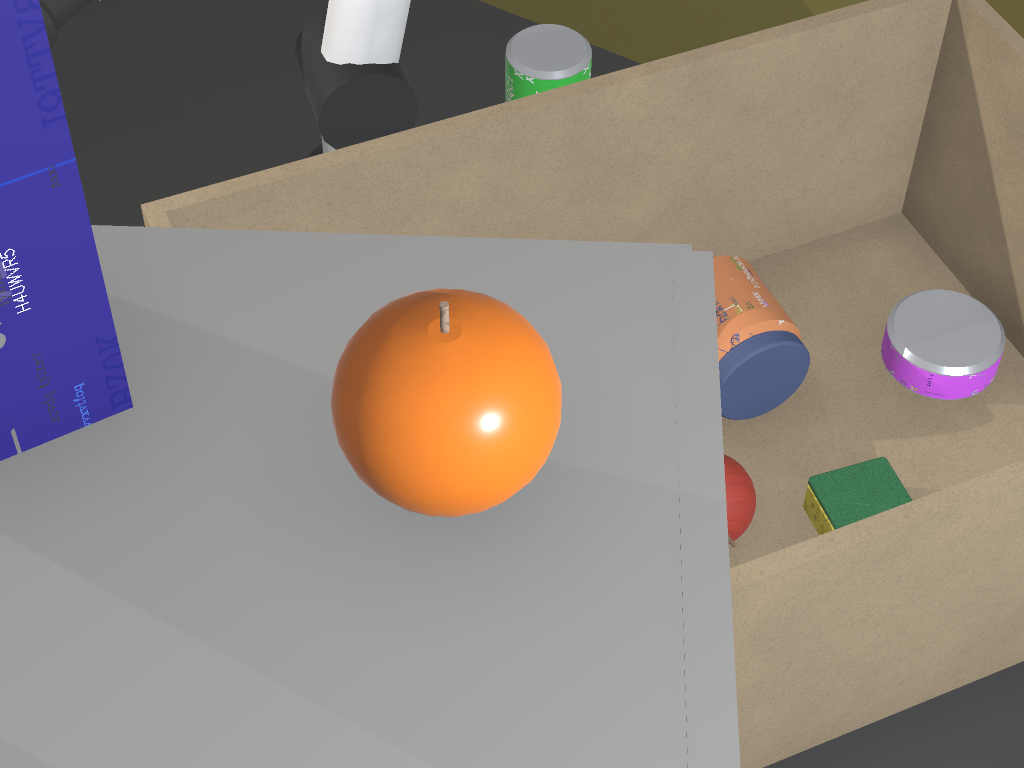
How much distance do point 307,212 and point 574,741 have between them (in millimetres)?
730

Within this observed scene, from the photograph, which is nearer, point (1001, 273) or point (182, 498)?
point (182, 498)

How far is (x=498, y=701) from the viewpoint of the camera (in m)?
0.48

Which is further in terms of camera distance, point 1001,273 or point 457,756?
point 1001,273

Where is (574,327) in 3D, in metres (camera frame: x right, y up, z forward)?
(0.020, 0.018, 0.568)

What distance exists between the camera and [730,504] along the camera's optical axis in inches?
45.71

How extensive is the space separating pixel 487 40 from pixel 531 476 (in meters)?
1.12

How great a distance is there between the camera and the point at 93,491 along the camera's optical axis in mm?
523

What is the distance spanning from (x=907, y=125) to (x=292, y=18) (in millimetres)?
562

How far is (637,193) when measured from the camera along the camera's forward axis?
4.188ft

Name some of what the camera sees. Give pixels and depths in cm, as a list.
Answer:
- can (942, 344): 128.5 cm

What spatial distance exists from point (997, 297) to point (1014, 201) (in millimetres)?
88

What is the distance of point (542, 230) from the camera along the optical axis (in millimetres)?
1262

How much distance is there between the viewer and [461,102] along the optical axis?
1.51 metres

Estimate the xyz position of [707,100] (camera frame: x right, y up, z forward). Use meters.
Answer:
(0.135, 0.196, 1.238)

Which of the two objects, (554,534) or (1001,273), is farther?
(1001,273)

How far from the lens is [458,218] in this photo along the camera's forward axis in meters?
1.22

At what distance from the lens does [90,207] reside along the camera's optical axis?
1.42 metres
